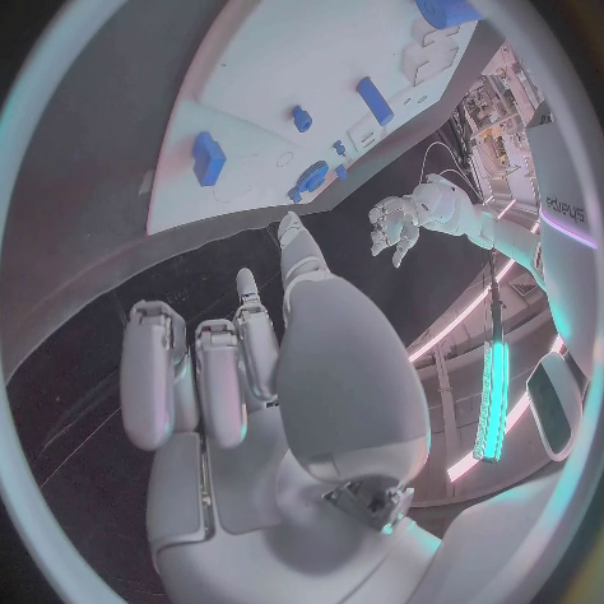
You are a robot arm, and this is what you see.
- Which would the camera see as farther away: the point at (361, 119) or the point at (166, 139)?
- In this photo, of the point at (361, 119) and the point at (166, 139), the more distant one is the point at (361, 119).
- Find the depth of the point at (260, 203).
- Looking through the camera, the point at (260, 203) is about 25.2 cm away.
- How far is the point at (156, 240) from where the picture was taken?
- The camera is separated from the point at (156, 240) by 14.0 cm.
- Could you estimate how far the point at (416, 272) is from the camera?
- The estimated depth of the point at (416, 272) from the camera is 107.3 cm.
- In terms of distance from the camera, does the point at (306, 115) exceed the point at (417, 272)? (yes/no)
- No
